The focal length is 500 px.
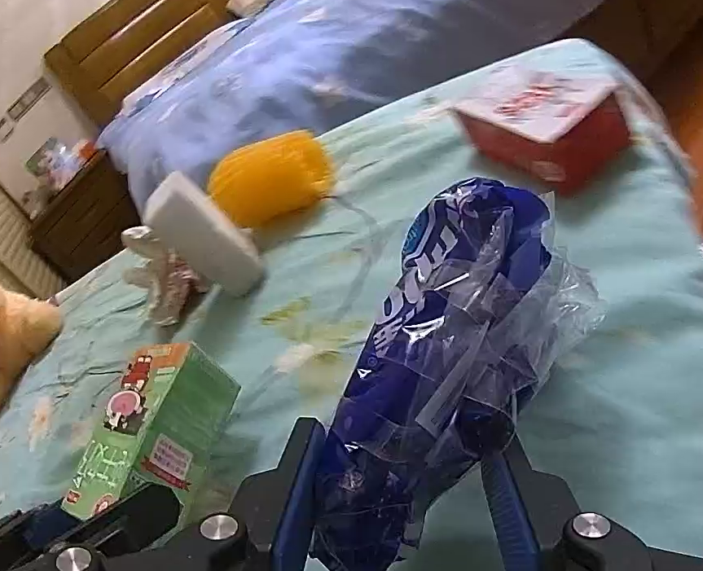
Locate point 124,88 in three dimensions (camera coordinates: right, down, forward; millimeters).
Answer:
(-1073, -916, 2055)

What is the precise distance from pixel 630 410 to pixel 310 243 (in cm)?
21.3

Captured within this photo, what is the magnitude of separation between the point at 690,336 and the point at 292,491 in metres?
0.123

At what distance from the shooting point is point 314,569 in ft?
0.491

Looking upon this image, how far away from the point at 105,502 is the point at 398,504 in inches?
4.77

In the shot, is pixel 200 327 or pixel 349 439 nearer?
pixel 349 439

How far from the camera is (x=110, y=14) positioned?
191.6 cm

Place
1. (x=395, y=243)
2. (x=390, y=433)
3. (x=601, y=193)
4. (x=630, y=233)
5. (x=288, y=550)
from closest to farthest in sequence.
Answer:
(x=288, y=550) → (x=390, y=433) → (x=630, y=233) → (x=601, y=193) → (x=395, y=243)

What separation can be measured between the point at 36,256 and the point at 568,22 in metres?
2.114

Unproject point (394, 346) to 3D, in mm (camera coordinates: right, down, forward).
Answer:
(9, 13, 103)

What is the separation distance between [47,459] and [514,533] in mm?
382

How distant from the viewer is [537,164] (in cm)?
20.2

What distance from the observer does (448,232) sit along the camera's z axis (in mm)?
111

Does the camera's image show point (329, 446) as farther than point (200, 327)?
No

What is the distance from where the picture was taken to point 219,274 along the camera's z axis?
0.954 ft

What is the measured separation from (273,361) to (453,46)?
55.5 centimetres

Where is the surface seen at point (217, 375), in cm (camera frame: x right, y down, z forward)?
(-5.4, 3.5, 19.5)

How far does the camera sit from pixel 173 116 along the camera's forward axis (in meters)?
0.640

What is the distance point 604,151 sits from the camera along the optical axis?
7.57 inches

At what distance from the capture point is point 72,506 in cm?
16.3

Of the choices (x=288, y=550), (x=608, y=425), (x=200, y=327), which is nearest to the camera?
(x=288, y=550)

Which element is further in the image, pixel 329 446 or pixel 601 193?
pixel 601 193

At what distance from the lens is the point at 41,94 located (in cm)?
190.2
